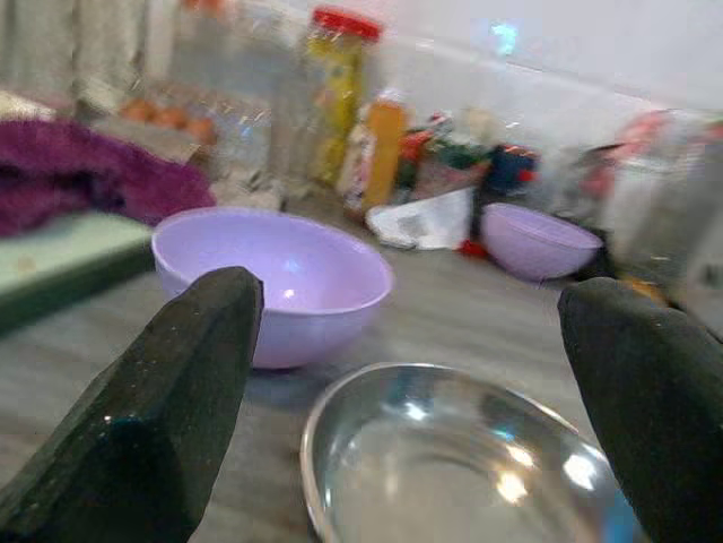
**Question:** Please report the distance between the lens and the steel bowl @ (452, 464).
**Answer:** approx. 22.8cm

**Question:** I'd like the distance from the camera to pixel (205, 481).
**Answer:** approx. 7.2cm

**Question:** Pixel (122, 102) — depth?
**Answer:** approx. 81.9cm

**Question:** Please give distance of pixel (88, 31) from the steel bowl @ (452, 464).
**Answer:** approx. 92.4cm

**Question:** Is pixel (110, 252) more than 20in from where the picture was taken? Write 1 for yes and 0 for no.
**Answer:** 0

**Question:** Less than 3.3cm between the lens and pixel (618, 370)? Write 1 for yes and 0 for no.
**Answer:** 0

